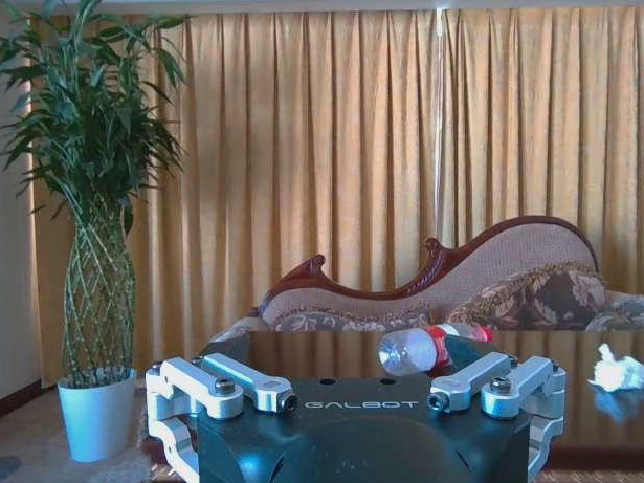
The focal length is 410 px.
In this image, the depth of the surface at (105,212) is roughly 189 cm.
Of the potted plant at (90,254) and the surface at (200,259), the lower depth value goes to the potted plant at (90,254).
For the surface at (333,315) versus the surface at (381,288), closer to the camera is the surface at (333,315).
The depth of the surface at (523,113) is 252 cm.
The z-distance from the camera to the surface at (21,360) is 245 cm.
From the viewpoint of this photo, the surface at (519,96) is 252 cm away.
